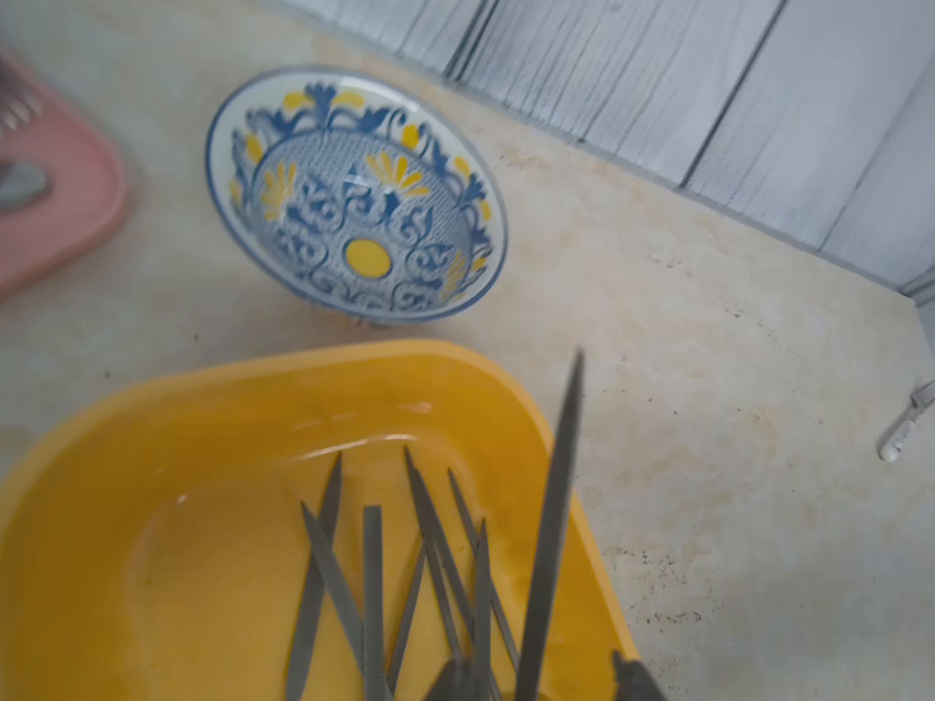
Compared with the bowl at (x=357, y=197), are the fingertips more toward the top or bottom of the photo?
The fingertips are nearer the bottom of the photo than the bowl at (x=357, y=197).
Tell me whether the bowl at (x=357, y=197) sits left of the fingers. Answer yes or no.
yes
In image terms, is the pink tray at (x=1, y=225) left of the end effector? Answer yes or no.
yes
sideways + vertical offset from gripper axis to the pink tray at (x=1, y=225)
You'd move 19.8 cm left and 7.1 cm up.
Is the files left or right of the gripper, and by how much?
Approximately 8.4 cm left.
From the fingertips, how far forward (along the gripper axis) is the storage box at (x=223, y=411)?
Around 7.0 cm forward.
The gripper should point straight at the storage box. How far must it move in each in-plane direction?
Slide 10.0 cm left and 2.2 cm up.
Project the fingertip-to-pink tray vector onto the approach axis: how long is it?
Approximately 11.9 cm.
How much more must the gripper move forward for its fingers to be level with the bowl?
Approximately 19.4 cm.
